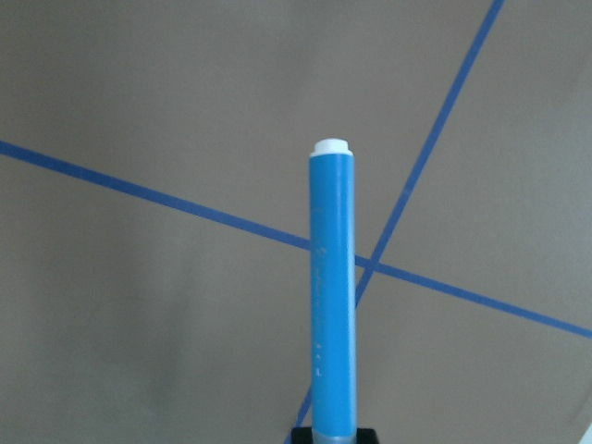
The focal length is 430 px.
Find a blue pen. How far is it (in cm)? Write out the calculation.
Position in the image: (331, 159)
Opposite edges: (311, 291), (354, 291)
Apparent size = 354 − 311 = 43 px
Physical size ≈ 1.4 cm
Distance from the camera = focal length × physical size / apparent size = 430 × 1.4 / 43 = 14.0 cm
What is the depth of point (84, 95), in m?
0.318
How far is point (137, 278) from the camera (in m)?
0.381
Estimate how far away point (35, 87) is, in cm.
30.8
